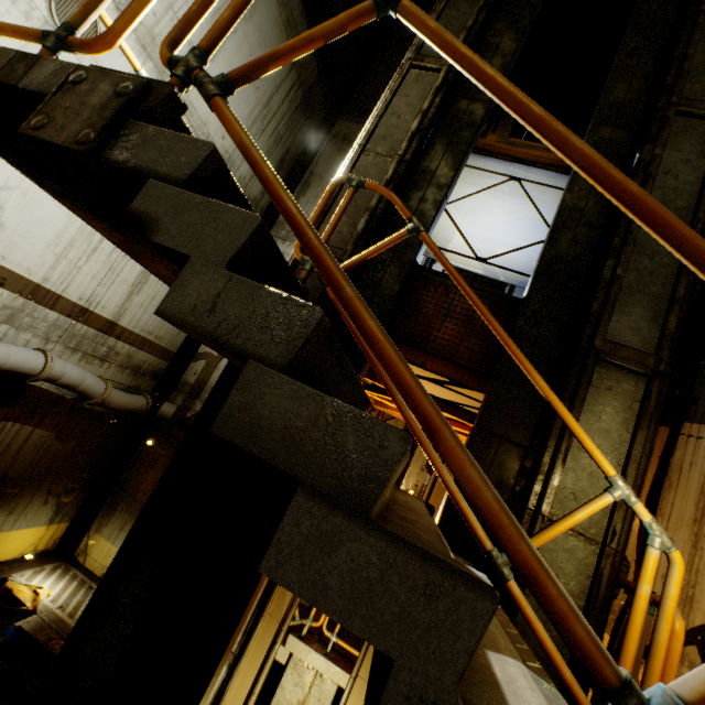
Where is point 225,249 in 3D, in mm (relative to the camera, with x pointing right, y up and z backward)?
(-446, 361, -1236)

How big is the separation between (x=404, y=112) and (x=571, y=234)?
2468mm

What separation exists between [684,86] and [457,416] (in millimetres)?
4429

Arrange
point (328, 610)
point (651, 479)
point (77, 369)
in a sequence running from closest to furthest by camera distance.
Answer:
point (328, 610) → point (651, 479) → point (77, 369)

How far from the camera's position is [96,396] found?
774 centimetres

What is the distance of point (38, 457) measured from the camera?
329 inches

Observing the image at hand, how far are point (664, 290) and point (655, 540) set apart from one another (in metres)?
2.21

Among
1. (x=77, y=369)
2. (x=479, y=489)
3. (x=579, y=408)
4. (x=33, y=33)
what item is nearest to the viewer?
(x=479, y=489)

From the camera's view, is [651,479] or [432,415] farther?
[651,479]

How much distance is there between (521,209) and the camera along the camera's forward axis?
5.54m

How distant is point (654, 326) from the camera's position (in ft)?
10.3

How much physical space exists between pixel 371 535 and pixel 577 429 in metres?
2.32

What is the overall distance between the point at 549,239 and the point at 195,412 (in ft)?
30.9

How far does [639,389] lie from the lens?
9.87 ft

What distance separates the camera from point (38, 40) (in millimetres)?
2135

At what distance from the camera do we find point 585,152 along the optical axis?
1304 mm

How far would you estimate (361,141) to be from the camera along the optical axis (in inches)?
167

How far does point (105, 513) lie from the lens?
33.1ft

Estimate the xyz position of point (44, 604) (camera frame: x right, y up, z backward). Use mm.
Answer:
(-6906, -5646, -7906)

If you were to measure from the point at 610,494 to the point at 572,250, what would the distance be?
2.57 meters

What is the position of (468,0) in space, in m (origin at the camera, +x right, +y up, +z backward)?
(1.59, 4.82, -4.83)

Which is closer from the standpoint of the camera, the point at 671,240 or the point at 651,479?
the point at 671,240

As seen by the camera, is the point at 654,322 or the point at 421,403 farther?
the point at 654,322
